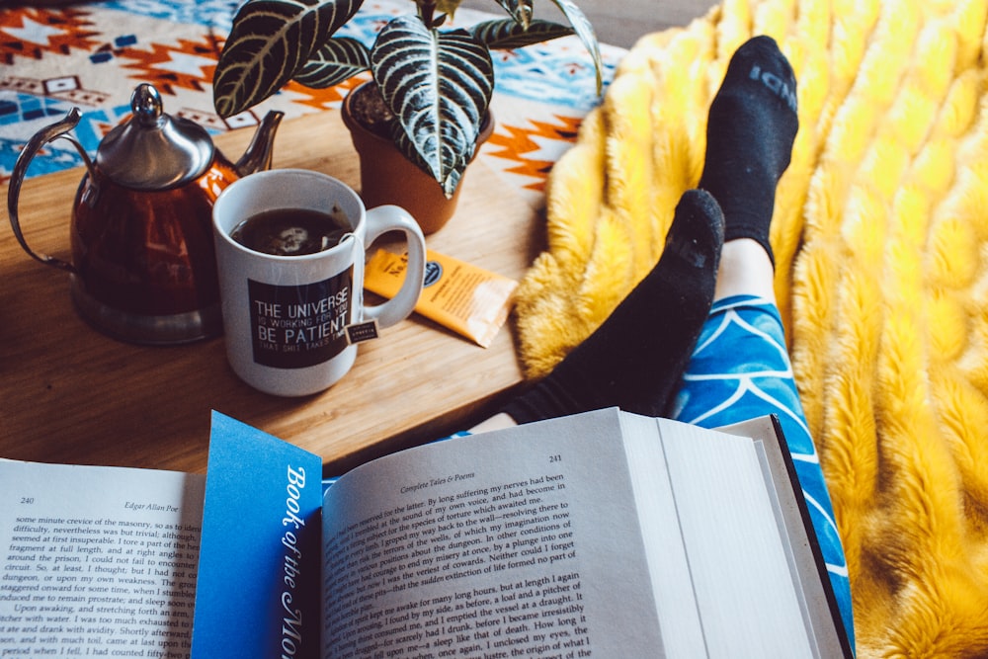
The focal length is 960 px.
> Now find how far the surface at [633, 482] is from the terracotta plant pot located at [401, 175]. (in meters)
0.263m.
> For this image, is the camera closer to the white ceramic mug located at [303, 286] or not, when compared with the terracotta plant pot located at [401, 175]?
Yes.
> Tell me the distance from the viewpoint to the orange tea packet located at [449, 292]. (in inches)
24.4in.
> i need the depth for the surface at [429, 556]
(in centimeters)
44.6cm.
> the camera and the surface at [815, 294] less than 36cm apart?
No.
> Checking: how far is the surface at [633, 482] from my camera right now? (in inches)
17.6in.
